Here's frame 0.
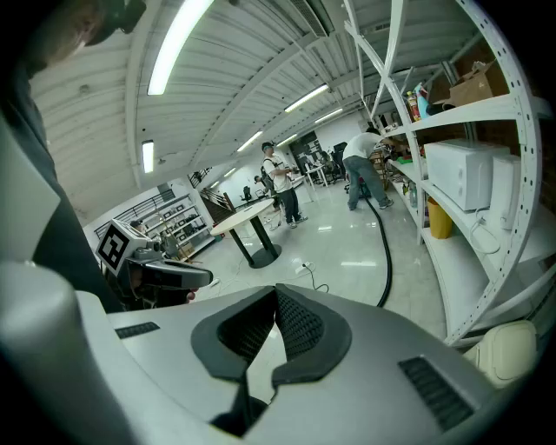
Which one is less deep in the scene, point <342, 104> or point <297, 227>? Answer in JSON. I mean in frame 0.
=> {"result": "point <297, 227>"}
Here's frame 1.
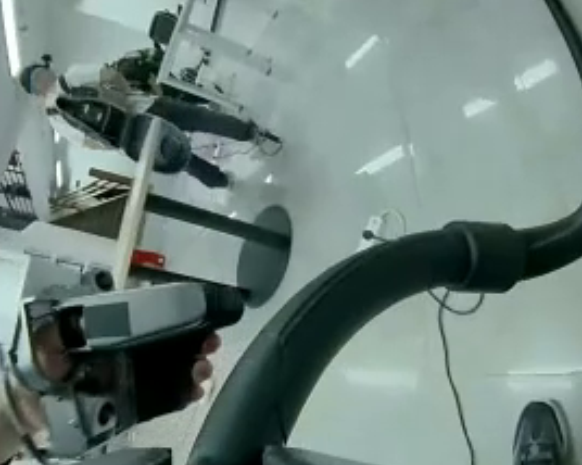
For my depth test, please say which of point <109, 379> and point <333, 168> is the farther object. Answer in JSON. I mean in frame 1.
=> {"result": "point <333, 168>"}
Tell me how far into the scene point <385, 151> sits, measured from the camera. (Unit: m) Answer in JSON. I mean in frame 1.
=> {"result_m": 1.25}
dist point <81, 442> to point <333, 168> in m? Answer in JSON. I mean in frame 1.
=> {"result_m": 1.45}
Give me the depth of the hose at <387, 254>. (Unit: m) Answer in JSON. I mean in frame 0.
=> {"result_m": 1.00}
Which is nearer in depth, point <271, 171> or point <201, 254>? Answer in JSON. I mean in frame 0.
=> {"result": "point <271, 171>"}
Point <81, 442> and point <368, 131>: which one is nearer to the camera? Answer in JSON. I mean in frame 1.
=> {"result": "point <81, 442>"}
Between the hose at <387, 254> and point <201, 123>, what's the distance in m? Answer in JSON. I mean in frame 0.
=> {"result_m": 3.96}
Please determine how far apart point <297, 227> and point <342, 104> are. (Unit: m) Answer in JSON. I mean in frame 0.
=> {"result_m": 5.37}
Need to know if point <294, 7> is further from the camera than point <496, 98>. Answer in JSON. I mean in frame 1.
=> {"result": true}
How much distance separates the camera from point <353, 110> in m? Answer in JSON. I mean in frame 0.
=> {"result_m": 4.55}
